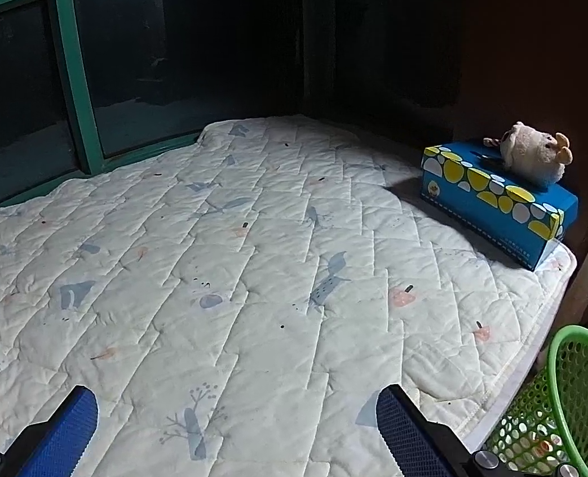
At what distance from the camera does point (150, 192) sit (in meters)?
0.530

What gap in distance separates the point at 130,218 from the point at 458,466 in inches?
19.24

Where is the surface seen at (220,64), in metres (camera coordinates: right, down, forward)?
(-0.153, -0.413, 0.728)

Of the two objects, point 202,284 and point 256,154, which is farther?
point 256,154

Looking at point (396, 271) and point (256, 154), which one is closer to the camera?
point (396, 271)

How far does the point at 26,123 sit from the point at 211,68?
418 mm

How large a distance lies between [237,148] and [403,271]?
1.468 ft

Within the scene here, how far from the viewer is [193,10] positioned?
62.2cm

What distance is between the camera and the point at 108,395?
229 mm

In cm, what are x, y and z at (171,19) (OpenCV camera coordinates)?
(-23.0, -47.9, 60.2)

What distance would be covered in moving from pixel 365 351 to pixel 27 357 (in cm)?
31.8

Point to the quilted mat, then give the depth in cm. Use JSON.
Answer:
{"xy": [235, 275], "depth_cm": 36.3}

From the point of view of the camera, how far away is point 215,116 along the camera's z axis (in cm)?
78.6

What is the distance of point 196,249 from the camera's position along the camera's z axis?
399 millimetres

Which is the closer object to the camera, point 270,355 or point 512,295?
point 270,355

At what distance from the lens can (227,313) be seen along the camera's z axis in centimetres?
31.5

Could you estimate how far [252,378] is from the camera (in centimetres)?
25.8

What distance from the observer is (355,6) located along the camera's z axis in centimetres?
75.8

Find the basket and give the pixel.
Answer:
(584,415)
